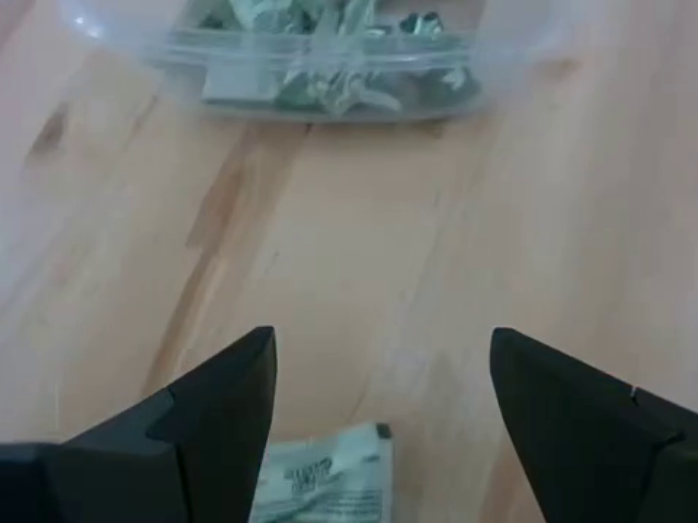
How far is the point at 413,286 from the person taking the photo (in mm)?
186

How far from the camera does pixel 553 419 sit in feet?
0.264

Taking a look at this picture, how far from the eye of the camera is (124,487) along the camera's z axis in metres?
0.045

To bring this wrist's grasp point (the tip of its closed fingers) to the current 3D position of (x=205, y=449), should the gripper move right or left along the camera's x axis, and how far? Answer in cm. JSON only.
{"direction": "left", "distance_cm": 2.8}

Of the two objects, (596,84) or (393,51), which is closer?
(393,51)

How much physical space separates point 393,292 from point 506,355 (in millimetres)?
89

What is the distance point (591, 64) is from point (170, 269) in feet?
0.688

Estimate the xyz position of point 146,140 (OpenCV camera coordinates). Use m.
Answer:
(-0.086, -0.052, 0.199)

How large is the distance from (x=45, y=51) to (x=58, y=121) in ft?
0.124

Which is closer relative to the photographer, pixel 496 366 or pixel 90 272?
pixel 496 366

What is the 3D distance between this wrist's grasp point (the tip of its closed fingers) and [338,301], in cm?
7.5

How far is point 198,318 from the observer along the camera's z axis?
17.8 cm

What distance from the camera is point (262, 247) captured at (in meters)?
0.188

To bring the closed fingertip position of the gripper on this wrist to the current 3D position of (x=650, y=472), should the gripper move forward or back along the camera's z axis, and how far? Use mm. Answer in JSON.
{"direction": "back", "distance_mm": 50}

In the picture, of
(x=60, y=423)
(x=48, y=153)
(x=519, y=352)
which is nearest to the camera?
(x=519, y=352)

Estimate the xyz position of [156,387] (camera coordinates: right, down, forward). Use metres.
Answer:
(-0.070, 0.046, 0.169)

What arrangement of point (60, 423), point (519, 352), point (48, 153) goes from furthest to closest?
point (48, 153) > point (60, 423) > point (519, 352)

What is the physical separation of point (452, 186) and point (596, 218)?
0.061 metres

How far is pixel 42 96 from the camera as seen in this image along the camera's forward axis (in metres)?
0.202

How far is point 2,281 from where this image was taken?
0.179 meters

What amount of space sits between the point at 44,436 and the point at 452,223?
6.77 inches

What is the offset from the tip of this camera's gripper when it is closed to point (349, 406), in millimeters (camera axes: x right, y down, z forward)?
(-8, 32, 59)

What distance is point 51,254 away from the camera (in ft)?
0.600

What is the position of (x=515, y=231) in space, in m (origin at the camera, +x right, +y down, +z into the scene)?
(0.068, -0.012, 0.193)

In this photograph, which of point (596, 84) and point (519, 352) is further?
point (596, 84)

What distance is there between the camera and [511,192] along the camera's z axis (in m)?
0.199

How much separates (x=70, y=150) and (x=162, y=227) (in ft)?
0.178
